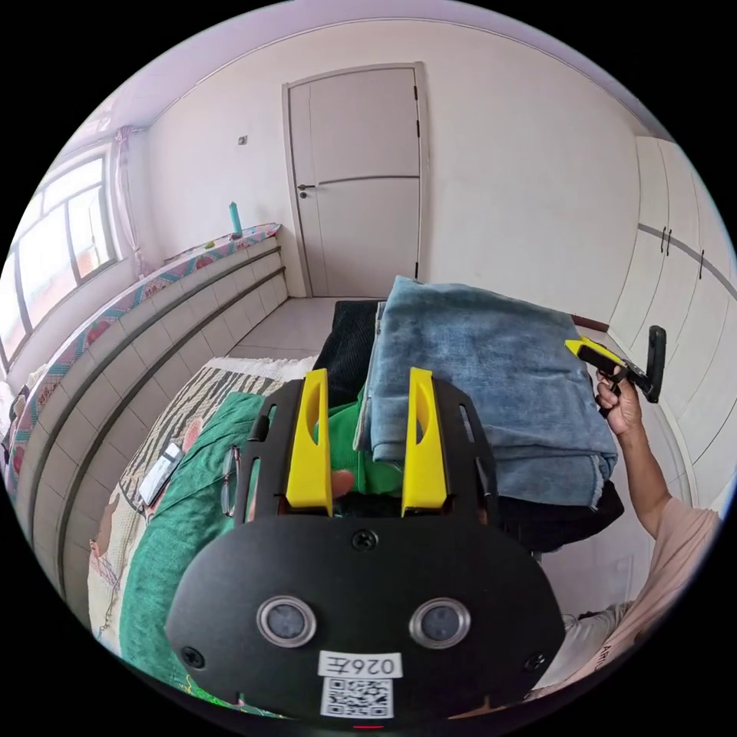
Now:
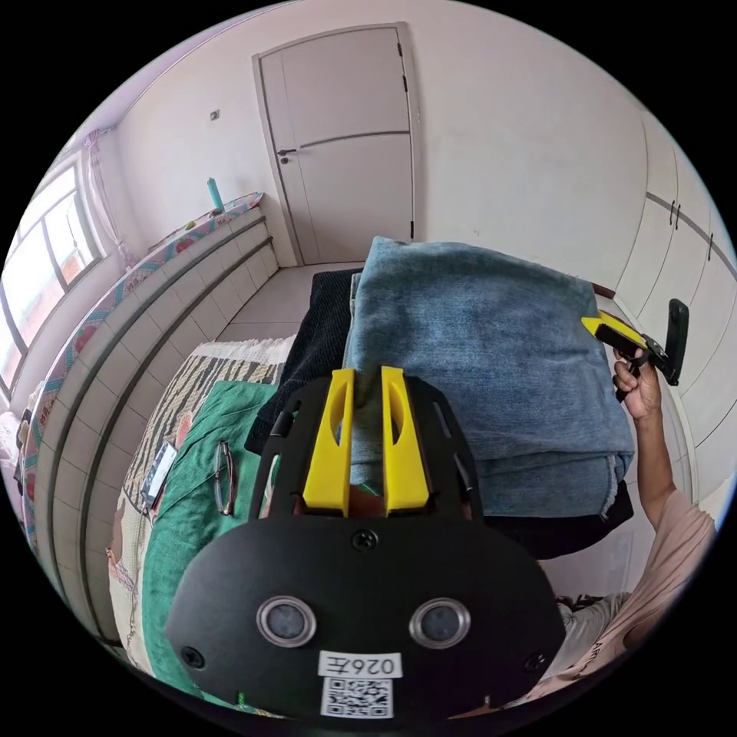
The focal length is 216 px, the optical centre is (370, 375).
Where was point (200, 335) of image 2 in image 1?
[208, 352]
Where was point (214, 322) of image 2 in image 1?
[223, 341]
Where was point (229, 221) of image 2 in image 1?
[247, 246]
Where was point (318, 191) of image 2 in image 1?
[332, 228]
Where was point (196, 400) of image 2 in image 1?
[207, 408]
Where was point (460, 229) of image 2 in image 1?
[461, 271]
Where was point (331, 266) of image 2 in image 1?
[338, 300]
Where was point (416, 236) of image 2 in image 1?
[420, 276]
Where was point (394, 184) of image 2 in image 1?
[403, 226]
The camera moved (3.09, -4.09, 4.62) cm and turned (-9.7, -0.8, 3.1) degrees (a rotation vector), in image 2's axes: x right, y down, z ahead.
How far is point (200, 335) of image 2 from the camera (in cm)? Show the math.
Same point in image 1: (208, 352)
Lens distortion: too large to triangulate
Depth by eye: about 116.3 cm
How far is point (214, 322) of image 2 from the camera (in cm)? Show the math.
Same point in image 1: (223, 341)
Lens distortion: too large to triangulate
Depth by eye: about 126.7 cm
